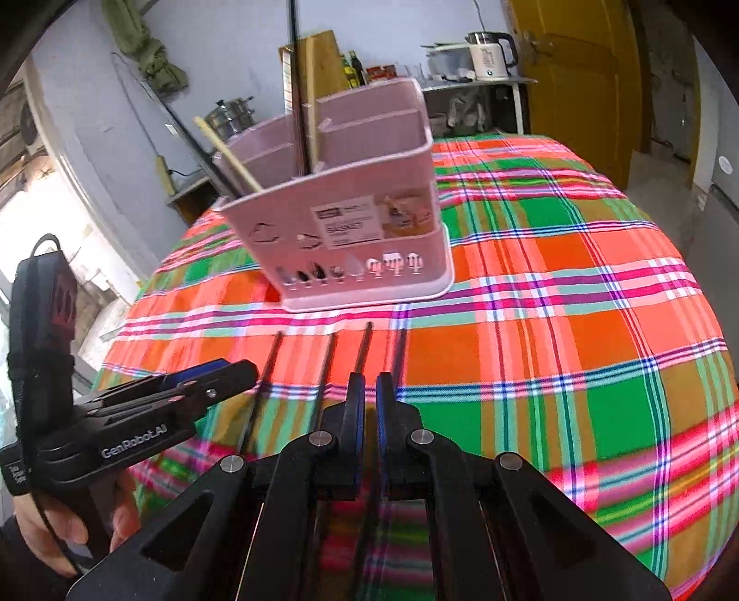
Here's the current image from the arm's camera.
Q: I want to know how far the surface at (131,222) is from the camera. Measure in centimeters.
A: 92.7 centimeters
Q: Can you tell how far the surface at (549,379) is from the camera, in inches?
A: 5.4 inches
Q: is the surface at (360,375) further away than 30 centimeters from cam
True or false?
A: false
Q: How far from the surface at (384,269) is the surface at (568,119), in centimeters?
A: 159.4 centimeters
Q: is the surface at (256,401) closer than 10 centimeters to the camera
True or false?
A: false
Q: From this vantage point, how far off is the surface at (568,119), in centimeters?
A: 94.0 centimeters
